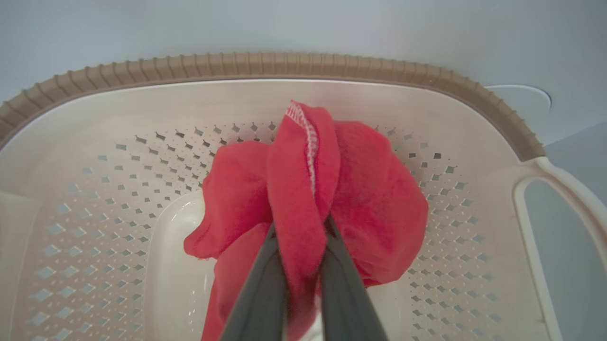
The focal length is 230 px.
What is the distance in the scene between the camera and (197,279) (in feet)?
0.68

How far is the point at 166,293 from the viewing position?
204 mm

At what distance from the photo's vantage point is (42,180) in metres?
0.13

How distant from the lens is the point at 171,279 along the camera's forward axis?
0.681 feet

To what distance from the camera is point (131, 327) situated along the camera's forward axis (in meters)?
0.18

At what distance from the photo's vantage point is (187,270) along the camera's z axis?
0.688 feet

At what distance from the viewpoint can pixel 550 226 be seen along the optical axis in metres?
0.26

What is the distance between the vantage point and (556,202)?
0.889 ft

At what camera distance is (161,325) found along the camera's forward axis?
19.5 cm
